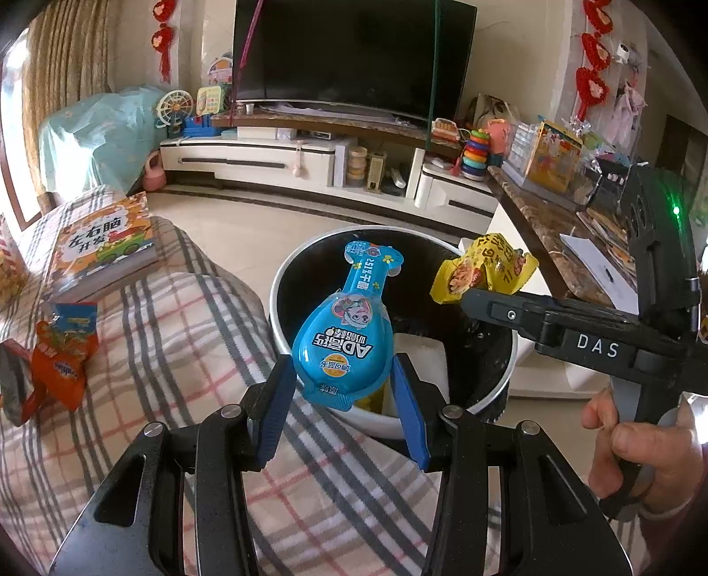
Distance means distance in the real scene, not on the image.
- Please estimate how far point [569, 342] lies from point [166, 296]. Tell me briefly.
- Close to 0.272 metres.
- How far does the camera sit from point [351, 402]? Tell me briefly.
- Depth: 0.108 metres.
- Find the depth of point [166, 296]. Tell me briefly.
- Depth: 0.201 metres.
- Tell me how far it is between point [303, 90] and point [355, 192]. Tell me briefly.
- The distance is about 0.629 metres.
